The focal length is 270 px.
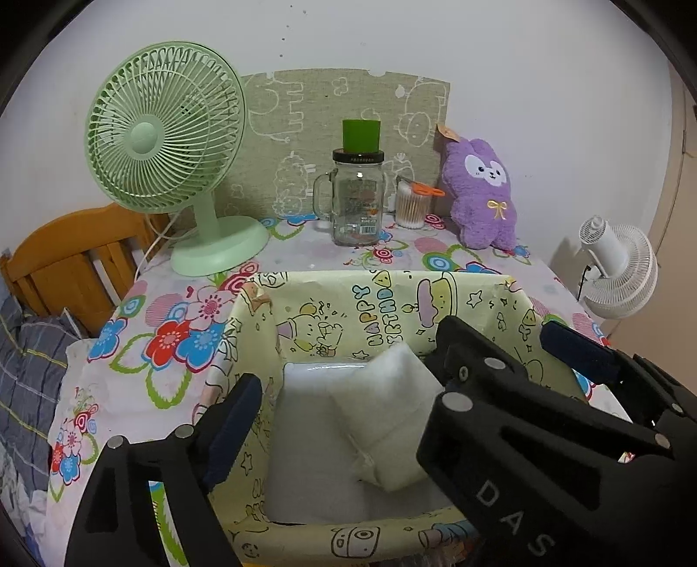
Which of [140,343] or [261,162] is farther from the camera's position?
[261,162]

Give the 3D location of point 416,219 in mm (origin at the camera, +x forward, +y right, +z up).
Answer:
(448, 115, 150)

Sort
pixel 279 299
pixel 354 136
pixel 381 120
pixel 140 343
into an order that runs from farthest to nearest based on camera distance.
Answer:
pixel 381 120 > pixel 354 136 > pixel 140 343 > pixel 279 299

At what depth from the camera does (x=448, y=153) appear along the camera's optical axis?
0.41m

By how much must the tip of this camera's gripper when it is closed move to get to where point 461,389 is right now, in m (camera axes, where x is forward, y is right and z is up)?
(-0.045, 0.039, 0.005)

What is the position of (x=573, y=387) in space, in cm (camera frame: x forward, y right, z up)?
(10.6, 12.4, -4.6)

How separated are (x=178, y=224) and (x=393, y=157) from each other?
17.83 inches

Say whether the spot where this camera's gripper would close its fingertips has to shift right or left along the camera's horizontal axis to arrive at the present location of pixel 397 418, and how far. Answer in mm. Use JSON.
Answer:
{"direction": "right", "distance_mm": 28}

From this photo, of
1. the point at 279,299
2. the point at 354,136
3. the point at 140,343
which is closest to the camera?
the point at 279,299

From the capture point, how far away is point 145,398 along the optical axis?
191 mm

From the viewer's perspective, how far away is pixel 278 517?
5.11 inches

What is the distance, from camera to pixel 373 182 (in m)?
0.34

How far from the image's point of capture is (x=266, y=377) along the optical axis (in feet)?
0.56

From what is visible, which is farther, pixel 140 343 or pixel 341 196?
pixel 341 196

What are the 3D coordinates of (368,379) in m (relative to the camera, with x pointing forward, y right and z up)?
(0.179, 0.012, -0.051)

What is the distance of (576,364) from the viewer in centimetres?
10.4

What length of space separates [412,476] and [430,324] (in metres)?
0.11

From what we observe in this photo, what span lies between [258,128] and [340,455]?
491 millimetres

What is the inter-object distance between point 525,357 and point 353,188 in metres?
0.29

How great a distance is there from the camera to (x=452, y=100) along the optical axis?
0.37 metres

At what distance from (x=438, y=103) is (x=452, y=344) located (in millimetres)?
490

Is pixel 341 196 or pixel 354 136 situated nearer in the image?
pixel 354 136

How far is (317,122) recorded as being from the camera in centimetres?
38.7

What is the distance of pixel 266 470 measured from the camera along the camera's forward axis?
15.2 centimetres

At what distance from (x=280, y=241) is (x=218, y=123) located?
0.23 m

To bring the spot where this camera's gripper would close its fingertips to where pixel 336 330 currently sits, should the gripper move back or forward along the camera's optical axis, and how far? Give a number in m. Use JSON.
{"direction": "forward", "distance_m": 0.064}

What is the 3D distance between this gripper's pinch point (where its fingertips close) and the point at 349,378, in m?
0.06
